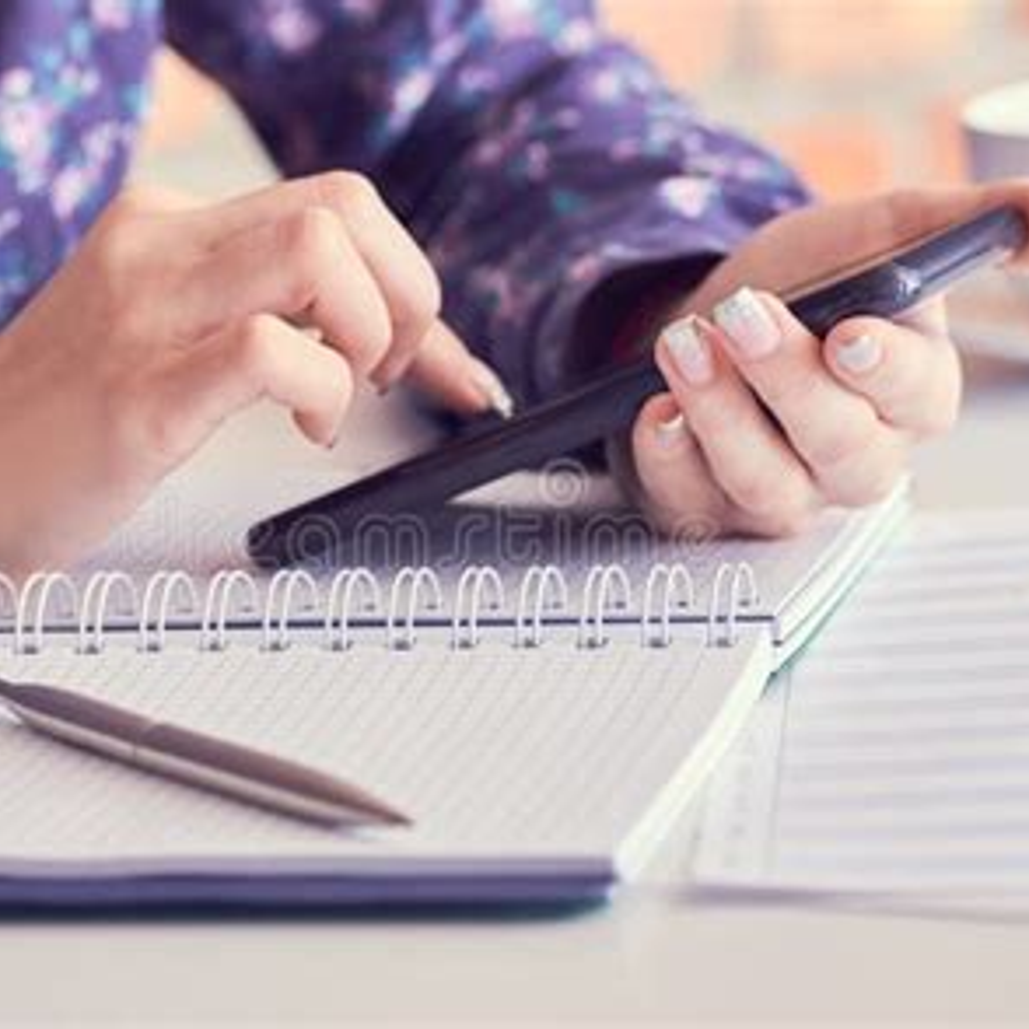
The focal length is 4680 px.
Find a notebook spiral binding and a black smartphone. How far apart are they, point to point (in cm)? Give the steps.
Notebook spiral binding: pixel (264, 600), depth ≈ 89.4 cm
Black smartphone: pixel (621, 397), depth ≈ 91.5 cm
Difference across the image ≈ 7.9 cm
Depth difference = 91.5 - 89.4 = 2.1 cm
Distance = √(difference across the image² + depth difference²) = √(7.9² + 2.1²) = 8.2 cm
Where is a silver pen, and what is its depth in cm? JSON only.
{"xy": [194, 757], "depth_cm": 80.4}
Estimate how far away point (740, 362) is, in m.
0.909
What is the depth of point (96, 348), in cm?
91.6
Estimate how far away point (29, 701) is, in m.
0.835
